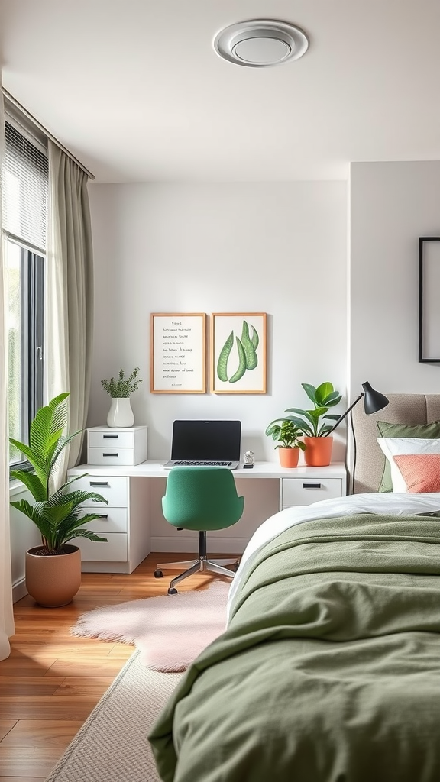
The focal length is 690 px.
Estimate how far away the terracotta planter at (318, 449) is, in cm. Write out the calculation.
Endpoints: (318, 436), (318, 467)
Real span ≈ 19.8 cm
Span in the image = 467 - 436 = 31 px
Depth = focal length × real span / span in the image = 690 × 19.8 / 31 = 440.7 cm
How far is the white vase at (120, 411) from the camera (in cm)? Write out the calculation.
Endpoints: (120, 397), (120, 428)
Real span ≈ 20.7 cm
Span in the image = 428 - 397 = 31 px
Depth = focal length × real span / span in the image = 690 × 20.7 / 31 = 460.7 cm
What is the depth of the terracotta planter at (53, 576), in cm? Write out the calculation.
Endpoints: (64, 545), (64, 606)
Real span ≈ 31.9 cm
Span in the image = 606 - 545 = 61 px
Depth = focal length × real span / span in the image = 690 × 31.9 / 61 = 360.8 cm
